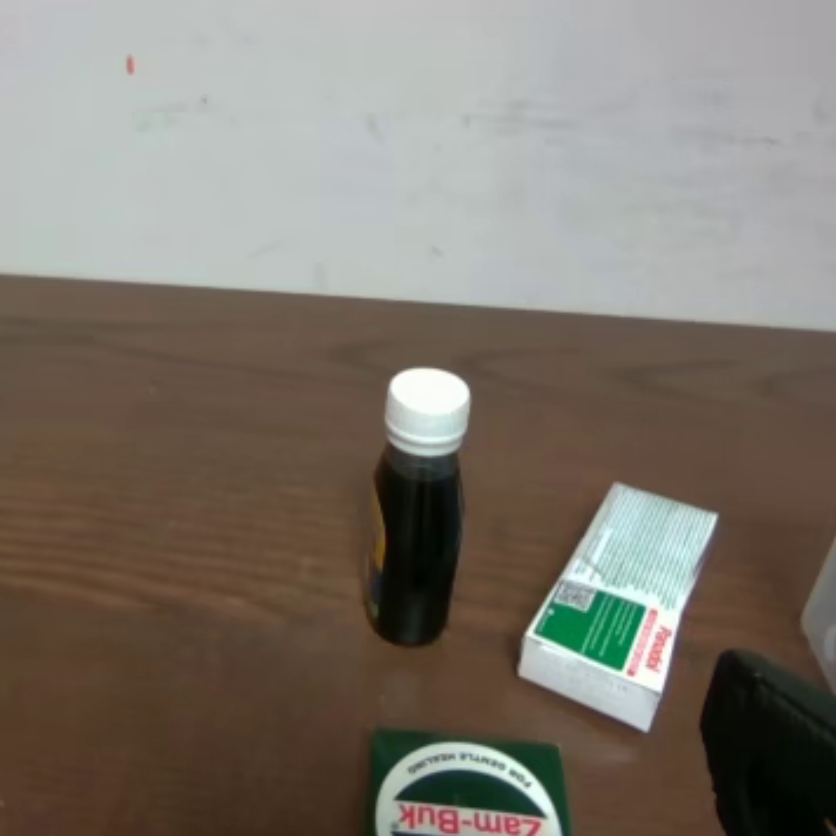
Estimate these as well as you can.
Pick the larger one by real-world size: the white-and-green box seen at <597, 642> or the white cap seen at <426, 390>. Answer in JSON. Answer: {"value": "white-and-green box"}
Looking at this image, is the green Zam-Buk box seen at <463, 790> placed to the right or the left of the white-and-green box seen at <597, 642>? Answer in JSON. Answer: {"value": "left"}
Which horizontal direction does the white-and-green box seen at <597, 642> take toward the white cap seen at <426, 390> in this image, right or left? Answer in JSON. Answer: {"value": "left"}
